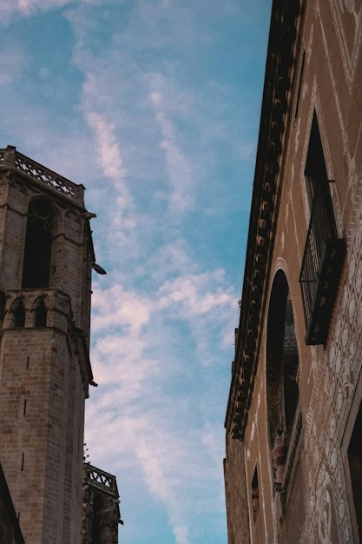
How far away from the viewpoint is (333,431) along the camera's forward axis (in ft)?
27.7

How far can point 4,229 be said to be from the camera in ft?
130

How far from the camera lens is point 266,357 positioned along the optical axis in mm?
13446

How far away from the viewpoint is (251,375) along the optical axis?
49.1 feet

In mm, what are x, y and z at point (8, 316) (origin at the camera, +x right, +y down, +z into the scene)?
(-6943, 1775, 36061)

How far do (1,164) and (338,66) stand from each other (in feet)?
117

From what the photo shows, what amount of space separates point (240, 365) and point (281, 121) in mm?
5473

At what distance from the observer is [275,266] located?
1231 centimetres

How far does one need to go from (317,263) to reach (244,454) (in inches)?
304

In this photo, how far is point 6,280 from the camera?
37720 mm

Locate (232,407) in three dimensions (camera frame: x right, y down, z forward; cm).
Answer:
(94, 246, 1641)

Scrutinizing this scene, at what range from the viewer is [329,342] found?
864 centimetres

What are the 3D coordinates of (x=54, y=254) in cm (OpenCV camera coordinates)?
(-566, -77, 4050)

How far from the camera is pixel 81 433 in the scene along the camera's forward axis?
118 ft

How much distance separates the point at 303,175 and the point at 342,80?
6.50 feet

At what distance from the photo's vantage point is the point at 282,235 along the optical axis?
1161 centimetres
